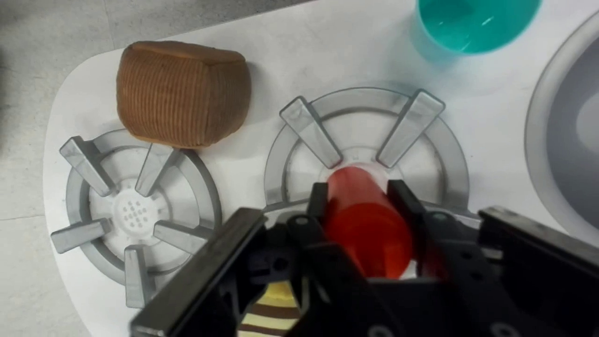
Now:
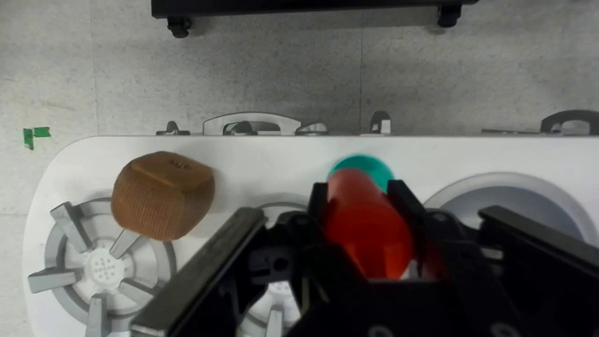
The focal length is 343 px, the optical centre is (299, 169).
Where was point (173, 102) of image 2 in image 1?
hidden
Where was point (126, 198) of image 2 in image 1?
[131, 87]
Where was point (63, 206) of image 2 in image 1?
[73, 140]
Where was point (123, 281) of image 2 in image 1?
[158, 223]
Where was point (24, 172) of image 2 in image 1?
hidden
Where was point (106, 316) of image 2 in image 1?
[147, 273]
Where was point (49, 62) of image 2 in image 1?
[71, 50]
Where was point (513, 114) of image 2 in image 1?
out of view
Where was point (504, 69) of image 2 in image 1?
out of view
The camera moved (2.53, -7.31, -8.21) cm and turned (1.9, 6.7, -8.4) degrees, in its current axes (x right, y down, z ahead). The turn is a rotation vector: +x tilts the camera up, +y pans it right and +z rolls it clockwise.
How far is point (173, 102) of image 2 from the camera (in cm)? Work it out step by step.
Match in image 1: hidden, so can't triangulate
Depth ≈ 79.0 cm
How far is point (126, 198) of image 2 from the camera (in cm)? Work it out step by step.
Match in image 1: (131, 87)
Lens distortion: small
Without the rotation = (131, 87) rotated by (-1.9, -6.7, 8.4) degrees = (94, 66)
Shift in y = 66 - 198 = -132 px
Pixels from centre = 66 - 169 = -103 px
Depth = (focal length × move down - pixels from centre × move ahead) / shift = (343 × (-7.31) - (-103) × (-8.21)) / (-132) = (-2507.33 - 845.63) / (-132) = -3352.96 / (-132) = 25.4 cm
